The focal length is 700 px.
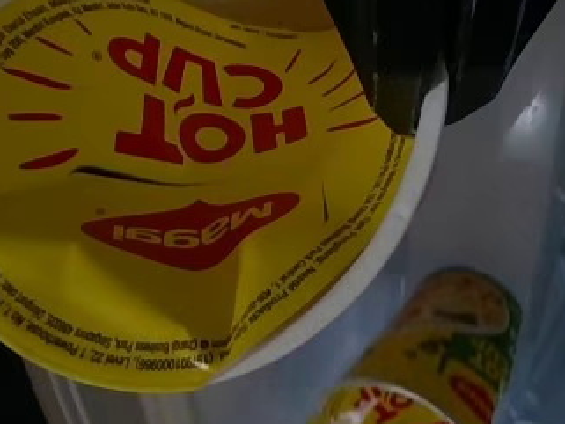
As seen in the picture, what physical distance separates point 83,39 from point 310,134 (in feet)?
0.162

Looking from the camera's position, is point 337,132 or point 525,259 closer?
point 337,132

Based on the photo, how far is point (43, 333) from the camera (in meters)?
0.105

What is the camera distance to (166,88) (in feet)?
0.489

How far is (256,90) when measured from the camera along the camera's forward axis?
152mm

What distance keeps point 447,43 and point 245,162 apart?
2.67 inches

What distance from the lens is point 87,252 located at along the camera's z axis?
114 millimetres

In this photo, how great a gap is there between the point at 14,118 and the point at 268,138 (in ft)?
0.155

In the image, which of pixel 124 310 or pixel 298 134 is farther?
pixel 298 134

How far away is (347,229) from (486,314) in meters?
0.262

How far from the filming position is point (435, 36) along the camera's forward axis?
78 millimetres

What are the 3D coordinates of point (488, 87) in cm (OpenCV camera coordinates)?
(2.7, -1.6, 8.8)

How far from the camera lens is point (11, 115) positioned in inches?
5.13

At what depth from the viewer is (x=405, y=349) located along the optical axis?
0.337m

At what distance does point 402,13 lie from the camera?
7.4 centimetres

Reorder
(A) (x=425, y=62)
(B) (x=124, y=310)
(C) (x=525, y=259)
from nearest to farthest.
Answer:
(A) (x=425, y=62) → (B) (x=124, y=310) → (C) (x=525, y=259)

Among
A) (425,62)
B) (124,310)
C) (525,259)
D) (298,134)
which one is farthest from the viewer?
(525,259)

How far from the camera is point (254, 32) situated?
0.160 m

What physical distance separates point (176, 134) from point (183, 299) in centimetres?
4.6

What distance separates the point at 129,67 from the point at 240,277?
0.189 feet

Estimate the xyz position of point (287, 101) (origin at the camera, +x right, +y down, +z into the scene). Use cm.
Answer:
(0.1, -2.3, 14.9)

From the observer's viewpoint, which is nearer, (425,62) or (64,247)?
(425,62)

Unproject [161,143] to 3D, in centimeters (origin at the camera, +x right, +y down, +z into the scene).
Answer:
(-2.4, -1.4, 14.2)
